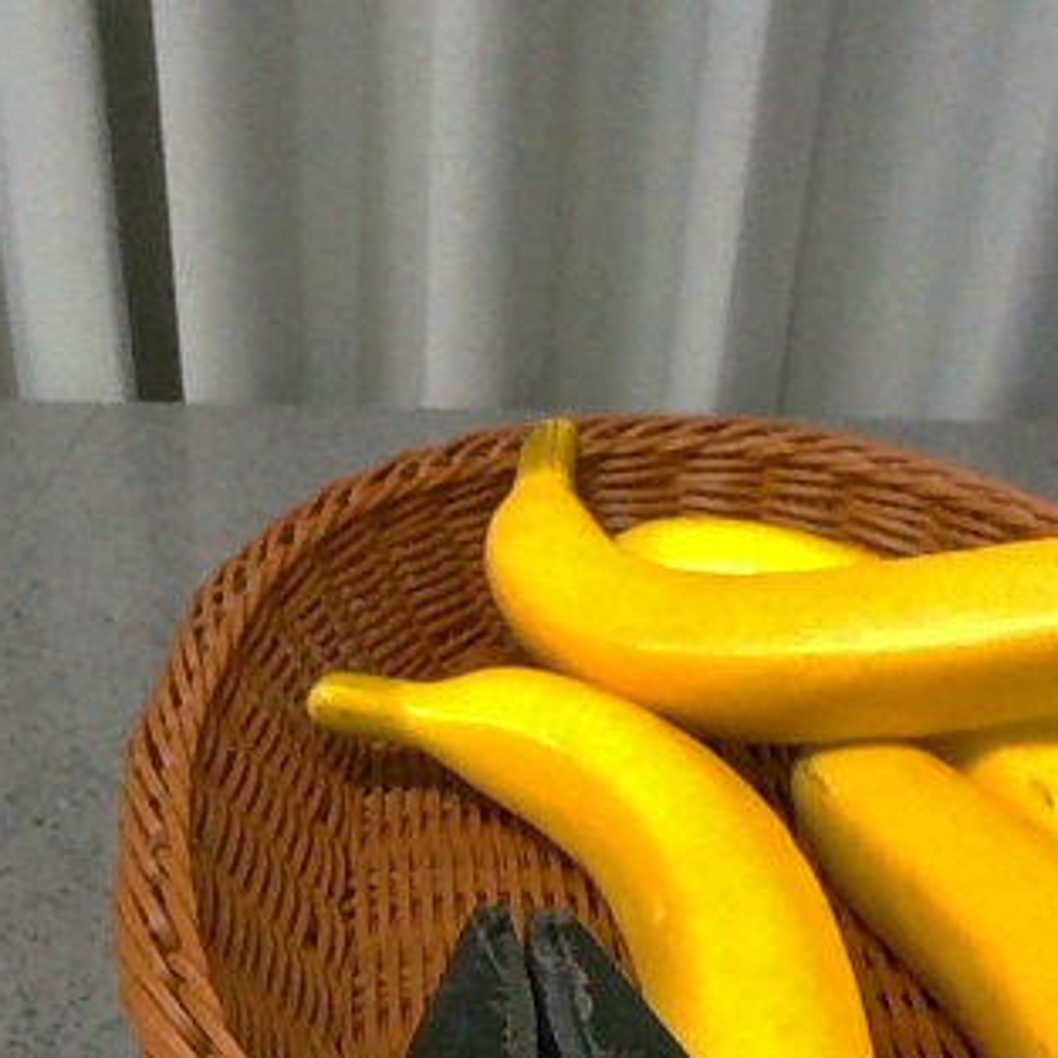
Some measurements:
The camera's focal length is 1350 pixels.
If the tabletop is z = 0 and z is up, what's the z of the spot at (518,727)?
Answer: 42 mm
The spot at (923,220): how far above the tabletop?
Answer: 80 mm
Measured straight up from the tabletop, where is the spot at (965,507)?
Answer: 61 mm
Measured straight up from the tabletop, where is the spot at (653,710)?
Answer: 40 mm
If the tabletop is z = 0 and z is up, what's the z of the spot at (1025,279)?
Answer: 59 mm
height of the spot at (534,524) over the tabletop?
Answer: 62 mm
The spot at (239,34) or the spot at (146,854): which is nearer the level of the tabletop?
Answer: the spot at (146,854)
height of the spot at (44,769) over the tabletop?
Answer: 0 mm
